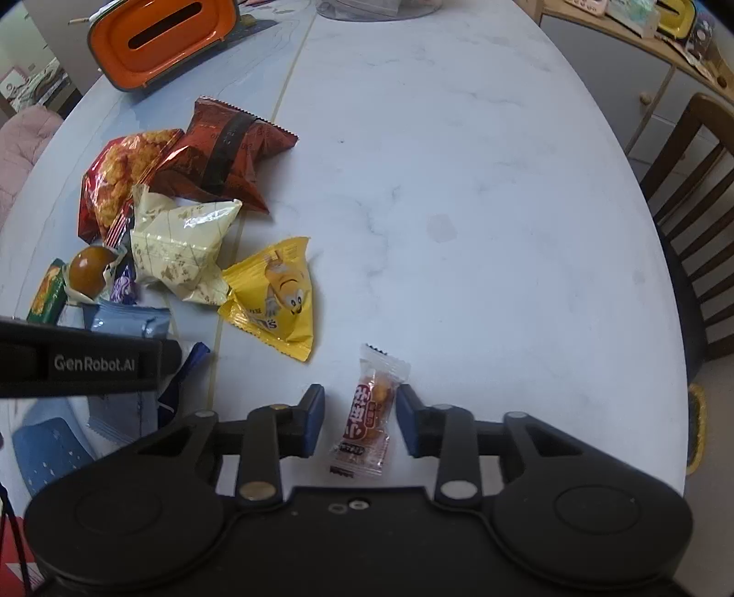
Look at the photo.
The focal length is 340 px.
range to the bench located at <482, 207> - 0.20 meters
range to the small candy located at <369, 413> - 0.16 meters
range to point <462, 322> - 0.18 meters
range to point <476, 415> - 0.16 meters
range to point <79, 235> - 0.22 meters
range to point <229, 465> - 0.15 meters
